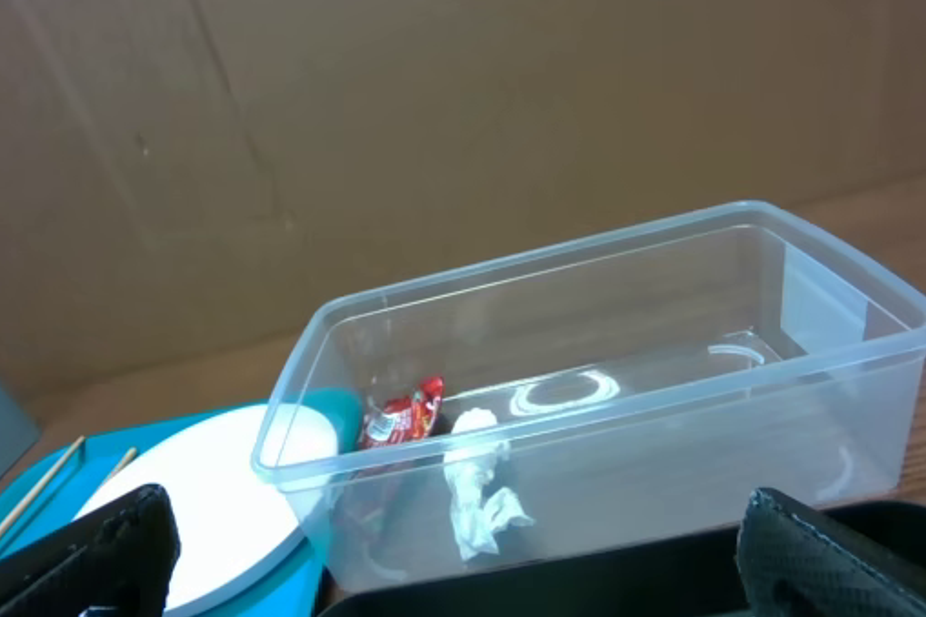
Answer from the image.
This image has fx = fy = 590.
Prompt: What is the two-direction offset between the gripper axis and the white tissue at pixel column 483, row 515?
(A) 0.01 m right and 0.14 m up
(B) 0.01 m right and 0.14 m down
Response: B

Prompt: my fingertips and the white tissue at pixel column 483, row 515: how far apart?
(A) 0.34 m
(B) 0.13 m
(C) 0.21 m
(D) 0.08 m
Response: C

